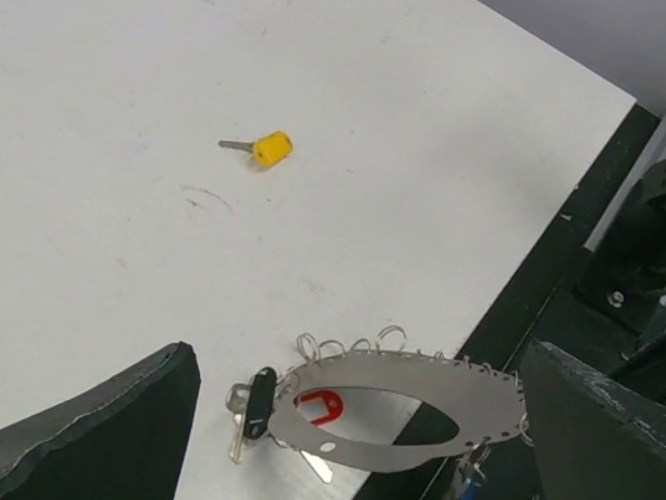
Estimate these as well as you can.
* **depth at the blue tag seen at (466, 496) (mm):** 409
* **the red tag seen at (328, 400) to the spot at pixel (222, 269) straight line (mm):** 127
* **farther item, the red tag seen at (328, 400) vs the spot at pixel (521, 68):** spot at pixel (521, 68)
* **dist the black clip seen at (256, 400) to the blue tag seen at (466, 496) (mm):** 152
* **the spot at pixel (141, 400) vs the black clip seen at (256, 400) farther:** black clip seen at (256, 400)
